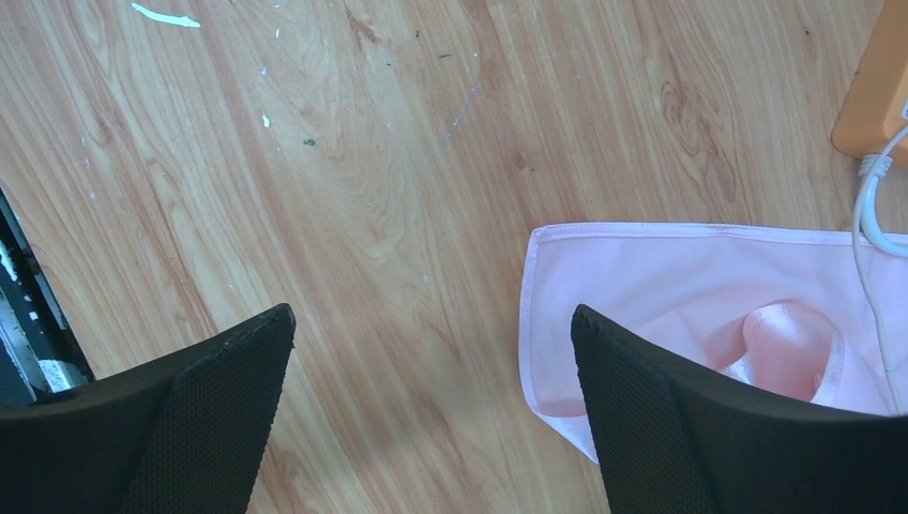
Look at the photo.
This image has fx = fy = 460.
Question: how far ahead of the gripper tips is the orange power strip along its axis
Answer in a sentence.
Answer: The approach depth from the fingertips to the orange power strip is about 14.9 centimeters.

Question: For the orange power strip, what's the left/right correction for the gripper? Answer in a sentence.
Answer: The lateral offset of the orange power strip from the gripper fingertips is 24.6 centimeters right.

